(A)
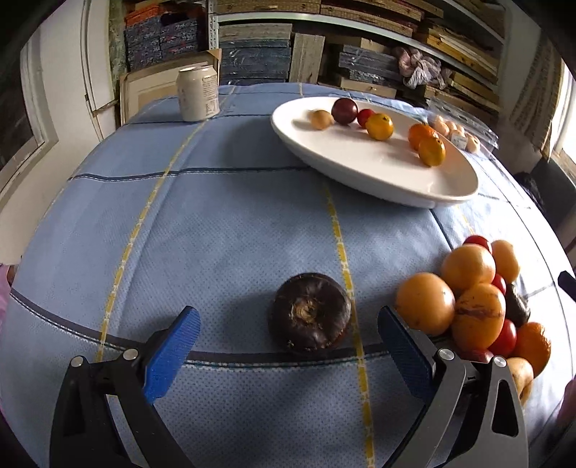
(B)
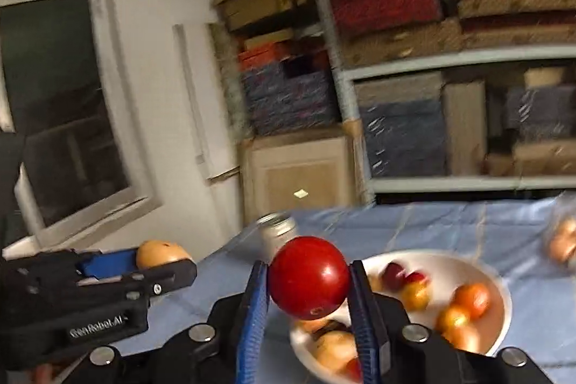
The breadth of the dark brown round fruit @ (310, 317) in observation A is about 1.5 in.
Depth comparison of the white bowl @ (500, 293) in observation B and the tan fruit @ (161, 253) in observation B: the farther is the white bowl.
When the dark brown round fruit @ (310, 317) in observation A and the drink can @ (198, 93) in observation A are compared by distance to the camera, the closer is the dark brown round fruit.
